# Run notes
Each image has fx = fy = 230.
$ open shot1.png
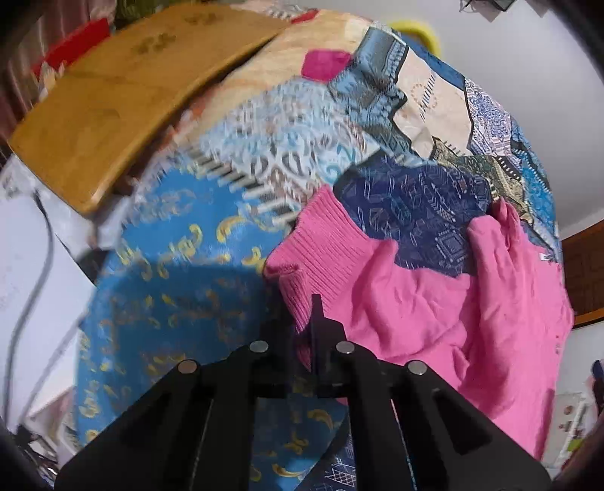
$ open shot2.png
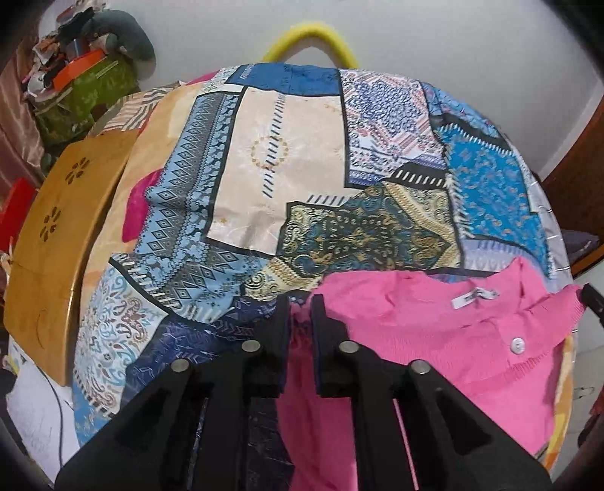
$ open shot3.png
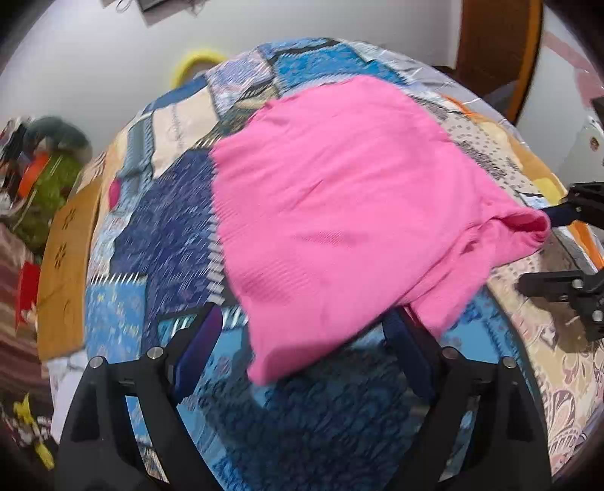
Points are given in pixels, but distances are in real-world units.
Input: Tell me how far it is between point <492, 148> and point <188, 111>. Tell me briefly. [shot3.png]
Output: Just about 62.7 centimetres.
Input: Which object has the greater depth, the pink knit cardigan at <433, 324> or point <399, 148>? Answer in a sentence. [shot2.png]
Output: Point <399, 148> is further away.
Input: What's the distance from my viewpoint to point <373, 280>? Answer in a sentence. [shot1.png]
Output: Point <373, 280> sits about 12.8 centimetres away.
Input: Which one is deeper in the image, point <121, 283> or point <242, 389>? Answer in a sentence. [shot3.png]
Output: I'd go with point <121, 283>.
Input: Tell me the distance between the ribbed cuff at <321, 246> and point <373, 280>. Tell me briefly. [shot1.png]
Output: About 3.7 centimetres, straight-line.
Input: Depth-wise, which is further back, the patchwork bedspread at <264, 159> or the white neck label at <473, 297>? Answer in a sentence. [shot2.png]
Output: The farther one is the patchwork bedspread.
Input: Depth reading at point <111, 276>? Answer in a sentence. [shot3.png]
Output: That's 23.2 centimetres.
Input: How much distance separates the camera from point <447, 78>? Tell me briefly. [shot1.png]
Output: About 34.4 centimetres.
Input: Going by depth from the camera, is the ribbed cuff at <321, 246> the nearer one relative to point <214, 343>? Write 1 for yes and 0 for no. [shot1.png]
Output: 0
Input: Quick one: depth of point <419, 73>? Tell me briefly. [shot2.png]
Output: Looks like 86.2 centimetres.
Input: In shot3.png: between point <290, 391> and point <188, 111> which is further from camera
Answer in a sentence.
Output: Point <188, 111> sits farther back.
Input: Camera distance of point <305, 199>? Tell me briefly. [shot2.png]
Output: Maybe 29.9 centimetres.
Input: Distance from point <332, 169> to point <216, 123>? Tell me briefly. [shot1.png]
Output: Approximately 9.0 centimetres.
